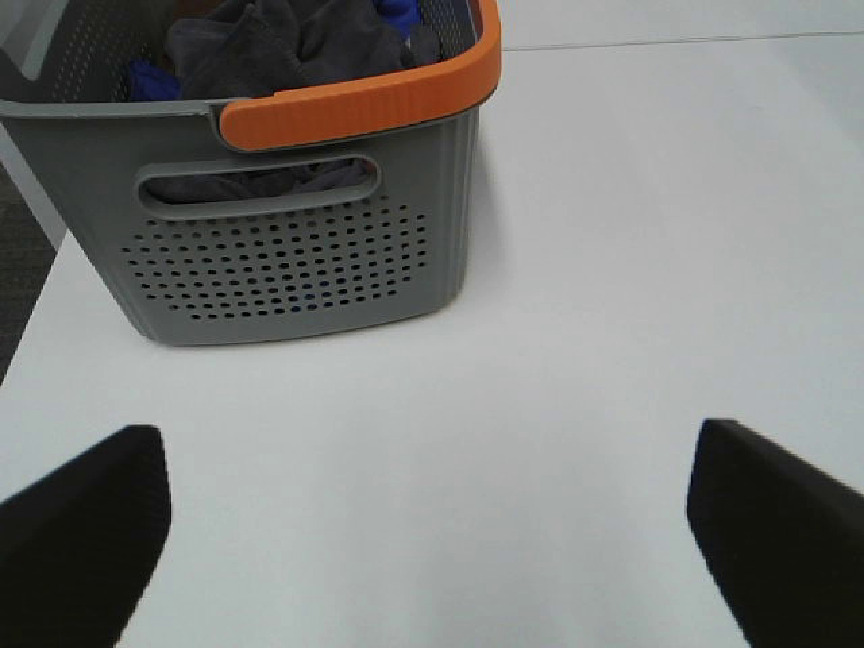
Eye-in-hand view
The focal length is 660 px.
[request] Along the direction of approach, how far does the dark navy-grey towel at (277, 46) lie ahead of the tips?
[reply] 397 mm
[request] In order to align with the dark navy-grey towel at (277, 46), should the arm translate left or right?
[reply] left
